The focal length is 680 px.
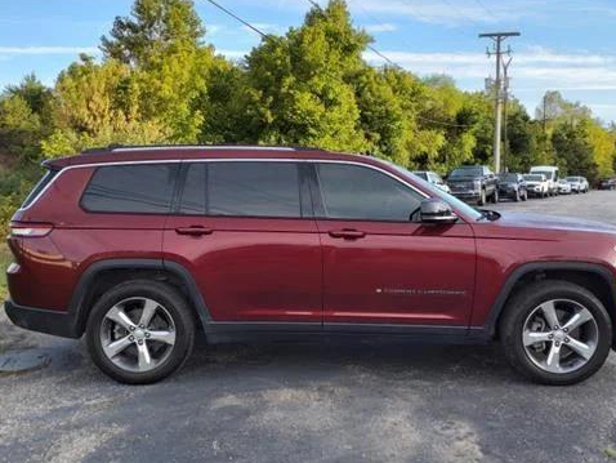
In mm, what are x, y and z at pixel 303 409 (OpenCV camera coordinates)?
(-30, 1206, 4621)

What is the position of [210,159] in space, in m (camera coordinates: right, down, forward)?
(-0.75, -0.56, 5.26)

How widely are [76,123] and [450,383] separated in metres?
20.2

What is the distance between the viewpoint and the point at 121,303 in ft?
16.9

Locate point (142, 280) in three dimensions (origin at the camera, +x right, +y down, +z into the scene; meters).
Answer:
(-1.25, 0.37, 5.16)

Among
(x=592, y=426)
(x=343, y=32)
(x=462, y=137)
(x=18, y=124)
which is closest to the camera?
(x=592, y=426)

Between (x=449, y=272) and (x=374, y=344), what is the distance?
124 centimetres

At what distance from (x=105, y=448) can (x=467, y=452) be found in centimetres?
215

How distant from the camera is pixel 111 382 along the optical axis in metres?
5.34

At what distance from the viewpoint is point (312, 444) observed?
4.08 m

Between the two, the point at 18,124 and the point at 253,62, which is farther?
the point at 18,124

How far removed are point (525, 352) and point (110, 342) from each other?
3.11 metres

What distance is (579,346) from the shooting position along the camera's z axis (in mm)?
4963

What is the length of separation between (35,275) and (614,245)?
435cm

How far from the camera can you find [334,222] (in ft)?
16.4

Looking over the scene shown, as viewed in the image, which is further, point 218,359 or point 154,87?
point 154,87

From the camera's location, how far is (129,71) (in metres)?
32.1

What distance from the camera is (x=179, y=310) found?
5108 millimetres

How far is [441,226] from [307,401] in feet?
5.19

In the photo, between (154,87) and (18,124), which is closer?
(154,87)

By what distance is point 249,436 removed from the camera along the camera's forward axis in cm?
420

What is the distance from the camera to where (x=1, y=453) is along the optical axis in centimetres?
414

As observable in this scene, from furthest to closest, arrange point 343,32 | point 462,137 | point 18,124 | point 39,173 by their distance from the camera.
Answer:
point 462,137
point 18,124
point 343,32
point 39,173
